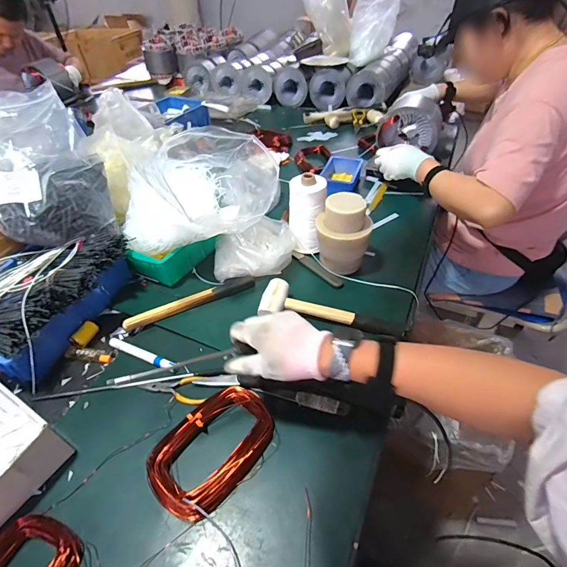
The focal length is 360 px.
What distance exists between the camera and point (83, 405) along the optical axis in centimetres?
58.5

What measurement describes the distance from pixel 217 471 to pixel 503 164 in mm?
787

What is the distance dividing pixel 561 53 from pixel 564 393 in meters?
0.881

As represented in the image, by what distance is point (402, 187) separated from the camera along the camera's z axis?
1.038 meters

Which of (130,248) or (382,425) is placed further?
(130,248)

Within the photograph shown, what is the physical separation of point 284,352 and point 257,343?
0.134ft

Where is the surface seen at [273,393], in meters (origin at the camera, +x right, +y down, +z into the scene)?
(-0.016, 0.175, 0.572)

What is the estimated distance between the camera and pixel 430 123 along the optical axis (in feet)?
3.152

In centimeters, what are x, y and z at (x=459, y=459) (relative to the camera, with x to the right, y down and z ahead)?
(39.5, 39.4, 80.5)

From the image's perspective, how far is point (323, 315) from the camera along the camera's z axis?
67.3cm

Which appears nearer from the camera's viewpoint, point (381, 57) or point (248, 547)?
point (248, 547)

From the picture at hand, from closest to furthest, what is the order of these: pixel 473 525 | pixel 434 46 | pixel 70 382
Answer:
pixel 70 382, pixel 434 46, pixel 473 525

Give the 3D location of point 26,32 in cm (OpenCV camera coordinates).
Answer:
(-119.6, -116.5, 166.9)

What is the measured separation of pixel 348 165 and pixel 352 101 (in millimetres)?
623

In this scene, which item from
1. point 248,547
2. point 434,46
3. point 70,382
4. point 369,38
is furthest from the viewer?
point 369,38

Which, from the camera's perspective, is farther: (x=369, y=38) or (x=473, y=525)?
(x=369, y=38)

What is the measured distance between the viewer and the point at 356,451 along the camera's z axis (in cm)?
50.5

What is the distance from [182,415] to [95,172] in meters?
0.514

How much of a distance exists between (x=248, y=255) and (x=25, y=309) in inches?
15.58

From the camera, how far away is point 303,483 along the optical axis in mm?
481

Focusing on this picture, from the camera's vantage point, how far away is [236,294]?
0.742 metres

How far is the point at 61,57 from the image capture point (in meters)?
1.847

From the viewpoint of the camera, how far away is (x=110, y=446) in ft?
1.784
